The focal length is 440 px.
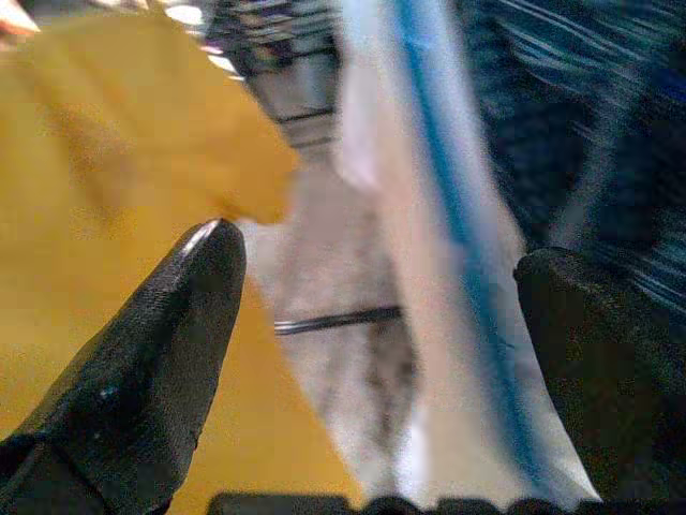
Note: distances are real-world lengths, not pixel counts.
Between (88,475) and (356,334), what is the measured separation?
873mm

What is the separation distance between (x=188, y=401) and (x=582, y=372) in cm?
6.9

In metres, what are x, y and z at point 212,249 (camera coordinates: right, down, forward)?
(-0.025, -0.001, 0.087)

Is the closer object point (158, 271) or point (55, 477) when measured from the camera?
point (55, 477)

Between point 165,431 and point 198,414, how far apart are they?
0.013 metres

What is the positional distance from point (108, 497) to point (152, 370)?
0.060ft

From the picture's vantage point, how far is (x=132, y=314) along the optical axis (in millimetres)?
66

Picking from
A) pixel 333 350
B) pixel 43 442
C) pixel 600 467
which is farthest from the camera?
pixel 333 350

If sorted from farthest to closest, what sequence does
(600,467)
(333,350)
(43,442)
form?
(333,350) > (600,467) > (43,442)

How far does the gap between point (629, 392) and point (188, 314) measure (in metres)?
0.070

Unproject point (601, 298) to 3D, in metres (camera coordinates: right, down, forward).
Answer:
(0.044, 0.008, 0.074)

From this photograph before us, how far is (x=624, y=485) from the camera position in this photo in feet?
0.228

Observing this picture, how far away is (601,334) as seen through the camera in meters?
0.072

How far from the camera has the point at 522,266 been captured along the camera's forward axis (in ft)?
0.332

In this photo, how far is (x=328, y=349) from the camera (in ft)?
2.975

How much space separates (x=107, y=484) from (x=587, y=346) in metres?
0.079

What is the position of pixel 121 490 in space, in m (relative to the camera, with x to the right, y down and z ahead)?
(-0.031, 0.033, 0.061)

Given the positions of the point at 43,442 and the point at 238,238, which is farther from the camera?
the point at 238,238

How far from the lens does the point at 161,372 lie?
6.2cm

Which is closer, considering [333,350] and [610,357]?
[610,357]

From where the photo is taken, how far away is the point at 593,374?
2.97 inches

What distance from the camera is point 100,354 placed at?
0.061 metres

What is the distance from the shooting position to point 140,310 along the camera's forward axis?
0.218 ft
